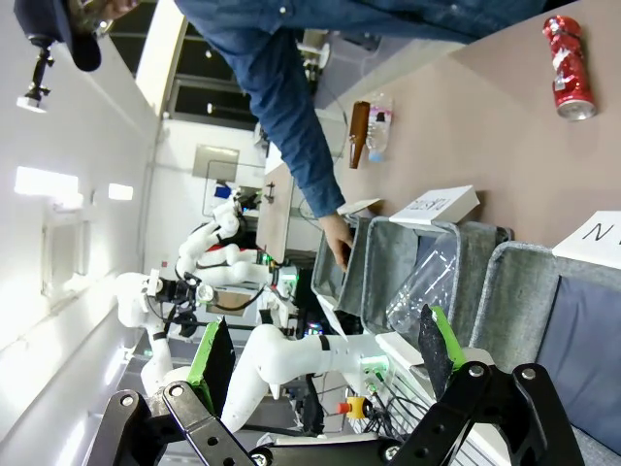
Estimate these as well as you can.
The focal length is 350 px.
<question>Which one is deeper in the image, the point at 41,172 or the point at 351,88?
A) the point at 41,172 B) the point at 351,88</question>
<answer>B</answer>
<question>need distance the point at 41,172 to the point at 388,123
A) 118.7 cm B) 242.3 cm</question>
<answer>B</answer>
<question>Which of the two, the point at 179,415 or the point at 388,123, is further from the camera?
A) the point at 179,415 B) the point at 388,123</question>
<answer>B</answer>
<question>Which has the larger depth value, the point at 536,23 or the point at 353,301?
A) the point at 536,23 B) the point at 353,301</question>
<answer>B</answer>
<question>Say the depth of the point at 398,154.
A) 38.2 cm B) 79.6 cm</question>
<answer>B</answer>
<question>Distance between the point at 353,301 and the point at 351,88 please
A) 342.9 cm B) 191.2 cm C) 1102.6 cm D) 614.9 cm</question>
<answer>A</answer>
